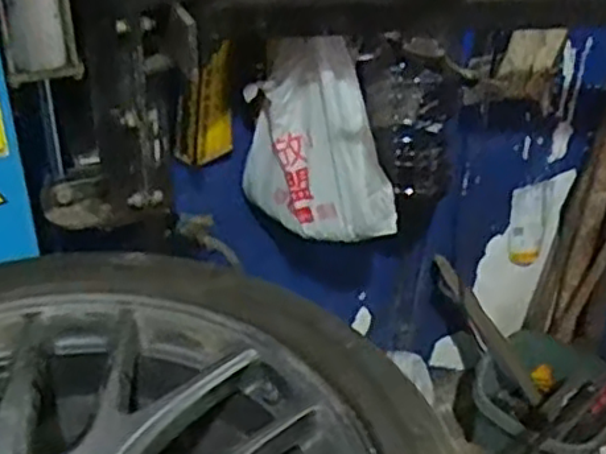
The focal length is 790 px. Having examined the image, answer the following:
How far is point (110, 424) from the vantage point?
0.667 m

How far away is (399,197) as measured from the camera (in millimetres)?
1249

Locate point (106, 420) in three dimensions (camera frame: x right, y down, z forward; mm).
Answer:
(-165, 162, 668)

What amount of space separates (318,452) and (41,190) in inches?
22.68

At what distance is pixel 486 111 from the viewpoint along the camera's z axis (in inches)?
55.75

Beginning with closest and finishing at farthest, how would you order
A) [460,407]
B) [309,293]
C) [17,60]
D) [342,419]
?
1. [342,419]
2. [17,60]
3. [309,293]
4. [460,407]

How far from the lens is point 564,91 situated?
1502 millimetres

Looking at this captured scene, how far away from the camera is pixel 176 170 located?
124.2 cm

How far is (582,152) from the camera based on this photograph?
1.596 metres

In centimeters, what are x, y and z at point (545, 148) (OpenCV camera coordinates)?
(48.0, -15.5, 154.9)

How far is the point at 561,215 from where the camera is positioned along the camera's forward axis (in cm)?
169.1

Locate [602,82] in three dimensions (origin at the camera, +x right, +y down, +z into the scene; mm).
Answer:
(573, -276, 1494)

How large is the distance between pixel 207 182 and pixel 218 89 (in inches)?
6.24

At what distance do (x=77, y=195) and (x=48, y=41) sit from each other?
0.224 meters

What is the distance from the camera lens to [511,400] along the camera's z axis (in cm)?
167.4

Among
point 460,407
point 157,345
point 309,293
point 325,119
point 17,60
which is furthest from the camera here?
point 460,407

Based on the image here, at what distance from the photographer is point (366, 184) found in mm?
1190

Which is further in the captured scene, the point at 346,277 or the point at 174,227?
the point at 346,277

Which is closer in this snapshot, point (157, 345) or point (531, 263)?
point (157, 345)

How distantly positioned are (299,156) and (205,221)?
17.7 centimetres

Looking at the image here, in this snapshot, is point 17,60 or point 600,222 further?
point 600,222

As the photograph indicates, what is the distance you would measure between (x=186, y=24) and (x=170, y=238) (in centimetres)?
42.9

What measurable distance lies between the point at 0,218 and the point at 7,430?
398 mm
